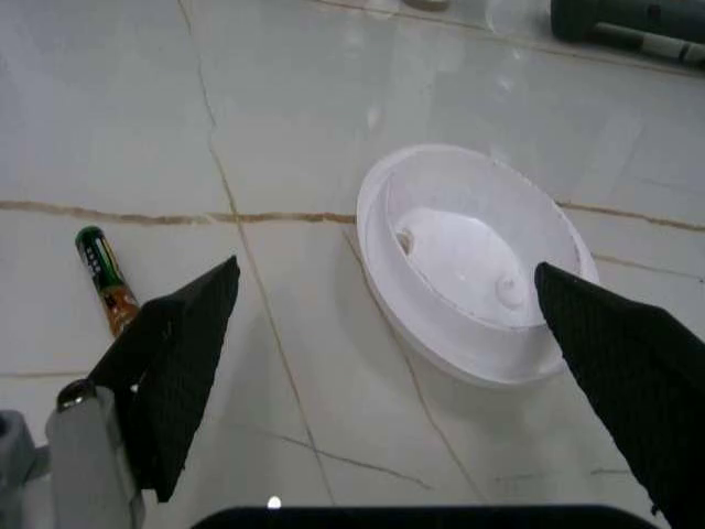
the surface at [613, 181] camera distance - 21.3 cm
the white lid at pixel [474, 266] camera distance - 14.1 cm
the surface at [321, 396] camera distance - 11.8 cm
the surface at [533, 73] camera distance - 30.0 cm
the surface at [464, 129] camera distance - 23.2 cm
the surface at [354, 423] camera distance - 11.4 cm
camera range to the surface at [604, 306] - 8.9 cm
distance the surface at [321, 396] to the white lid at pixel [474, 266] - 7.1 cm
